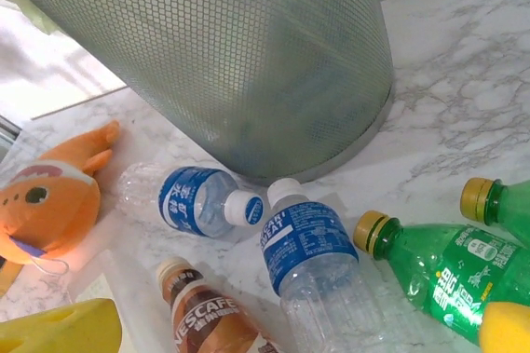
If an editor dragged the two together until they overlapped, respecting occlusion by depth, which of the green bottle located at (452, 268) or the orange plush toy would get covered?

The orange plush toy

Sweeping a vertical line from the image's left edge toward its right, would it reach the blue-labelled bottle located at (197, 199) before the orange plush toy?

No

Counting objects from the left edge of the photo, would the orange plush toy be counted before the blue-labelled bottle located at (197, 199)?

Yes

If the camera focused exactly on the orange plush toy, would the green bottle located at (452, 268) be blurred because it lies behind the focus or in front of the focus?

In front of the focus

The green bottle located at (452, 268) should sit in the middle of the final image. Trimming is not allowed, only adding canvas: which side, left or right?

Right

